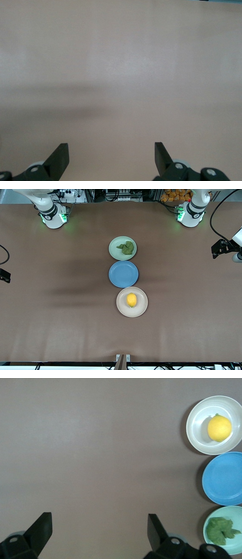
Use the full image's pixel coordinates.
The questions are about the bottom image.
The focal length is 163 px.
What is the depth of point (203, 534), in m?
0.633
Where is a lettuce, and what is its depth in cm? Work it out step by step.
Location: (221, 529)
Endpoints: (208, 538), (231, 520)
Apparent size = √((231 - 208)² + (538 - 520)²) = 29 px
Physical size ≈ 10.8 cm
Depth = focal length × physical size / apparent size = 163 × 10.8 / 29 = 60.7 cm
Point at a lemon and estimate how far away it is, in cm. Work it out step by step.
Location: (219, 428)
Endpoints: (210, 419), (228, 437)
Apparent size = √((228 - 210)² + (437 - 419)²) = 25 px
Physical size ≈ 7.8 cm
Depth = focal length × physical size / apparent size = 163 × 7.8 / 25 = 50.9 cm
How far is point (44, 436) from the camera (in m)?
0.606
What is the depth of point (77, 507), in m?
0.640
